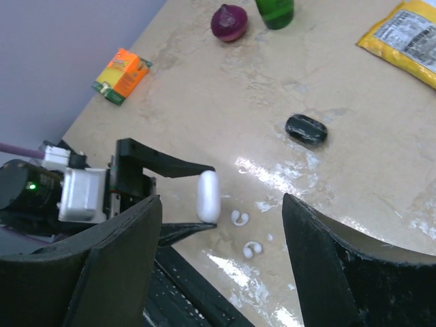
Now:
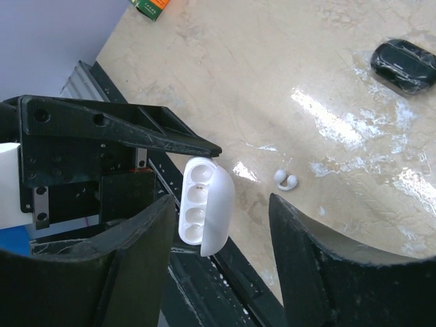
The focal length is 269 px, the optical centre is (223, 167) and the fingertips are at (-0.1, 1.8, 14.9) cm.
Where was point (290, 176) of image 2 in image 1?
[243, 214]
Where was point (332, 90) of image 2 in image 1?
[264, 149]
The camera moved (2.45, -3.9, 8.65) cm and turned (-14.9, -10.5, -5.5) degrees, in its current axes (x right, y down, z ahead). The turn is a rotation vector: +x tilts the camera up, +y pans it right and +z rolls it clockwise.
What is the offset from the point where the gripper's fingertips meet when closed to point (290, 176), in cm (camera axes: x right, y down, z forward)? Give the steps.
In image 1: (243, 214)
Lens distortion: small
With the camera's turn undone = (243, 214) rotated by (14.9, 10.5, 5.5) degrees = (292, 148)
Shift in y = 148 - 176 = -28 px
Pixels from centre = 148 - 167 = -19 px
Depth = (focal length × move down - pixels from centre × move ahead) / shift = (269 × (-3.9) - (-19) × 8.65) / (-28) = (-1049.1 - (-164.35)) / (-28) = -884.75 / (-28) = 31.6 cm
Right of the camera = (x - centre x) × depth / focal length = (290 - 223) × 31.6 / 269 = 7.9 cm
Down from the camera = (y - centre y) × depth / focal length = (176 - 167) × 31.6 / 269 = 1.1 cm
Offset = (right, down, depth) - fingertips = (7.9, 1.1, 31.6) - (-0.1, 1.8, 14.9) = (8.0, -0.7, 16.7) cm
Would the fingertips close on that exact spot? no
